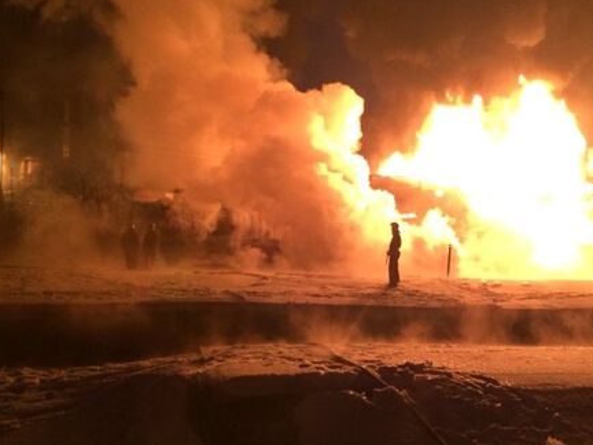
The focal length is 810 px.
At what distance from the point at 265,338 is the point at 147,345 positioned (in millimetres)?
2070

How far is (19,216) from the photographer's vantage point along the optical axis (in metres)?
28.2

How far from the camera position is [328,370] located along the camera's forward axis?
30.7 feet

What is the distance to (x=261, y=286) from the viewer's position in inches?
741

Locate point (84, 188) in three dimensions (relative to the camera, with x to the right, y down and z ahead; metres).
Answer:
(-8.05, -1.28, 31.88)

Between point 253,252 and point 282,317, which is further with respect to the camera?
point 253,252

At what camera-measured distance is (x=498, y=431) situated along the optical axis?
810 centimetres

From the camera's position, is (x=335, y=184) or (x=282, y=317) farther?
(x=335, y=184)

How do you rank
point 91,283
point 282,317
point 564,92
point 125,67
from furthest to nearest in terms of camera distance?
1. point 564,92
2. point 125,67
3. point 91,283
4. point 282,317

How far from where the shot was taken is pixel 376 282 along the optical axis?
20.3m

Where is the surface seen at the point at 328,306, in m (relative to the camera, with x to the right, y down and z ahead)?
(0.63, 1.64, 15.76)

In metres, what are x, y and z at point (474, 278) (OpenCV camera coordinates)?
(4.99, 1.56, 22.43)

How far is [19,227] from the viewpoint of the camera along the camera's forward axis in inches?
1087

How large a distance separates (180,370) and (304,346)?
6.72 ft

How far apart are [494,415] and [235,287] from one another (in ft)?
34.6

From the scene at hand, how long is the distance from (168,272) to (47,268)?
3.01m

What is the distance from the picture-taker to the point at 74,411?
29.4 ft

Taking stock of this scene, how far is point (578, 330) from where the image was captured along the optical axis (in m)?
15.4

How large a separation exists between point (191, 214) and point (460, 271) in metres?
9.75

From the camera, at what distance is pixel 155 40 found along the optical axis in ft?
93.2

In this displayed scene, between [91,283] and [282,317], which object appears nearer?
[282,317]

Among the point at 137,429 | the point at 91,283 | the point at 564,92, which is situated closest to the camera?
the point at 137,429

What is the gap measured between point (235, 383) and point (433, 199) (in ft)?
78.0
